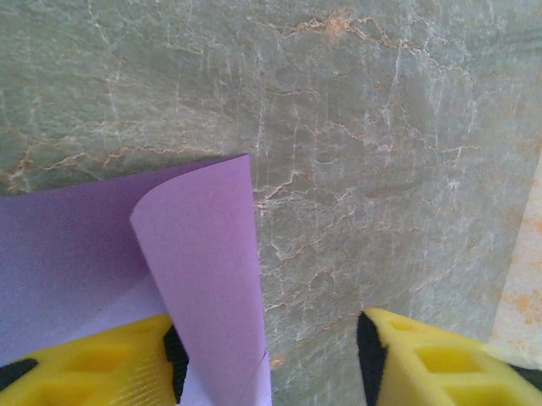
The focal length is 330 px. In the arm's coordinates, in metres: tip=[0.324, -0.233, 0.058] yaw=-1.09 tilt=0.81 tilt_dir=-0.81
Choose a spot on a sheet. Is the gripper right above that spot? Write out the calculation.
Sheet: pixel (202, 254)
Where the gripper would land: (206, 288)
Gap right in the picture ≈ 0.001 m
Gap up in the picture ≈ 0.012 m
Picture right, in the arm's axes = (cos(yaw), sin(yaw)) = (cos(-1.09), sin(-1.09)) = (0.462, -0.887)
Picture up, in the arm's axes = (-sin(yaw), cos(yaw)) = (0.887, 0.462)
Move = gap right × picture right + gap up × picture up = 0.001 × (0.462, -0.887) + 0.012 × (0.887, 0.462) = (0.011, 0.005) m
Goal = tip + move = (0.324, -0.233) + (0.011, 0.005) = (0.335, -0.228) m
Distance to move = √(0.011² + 0.005²) = 0.012 m
Lined up (within 0.02 m)? 0.012 < 0.02, so yes
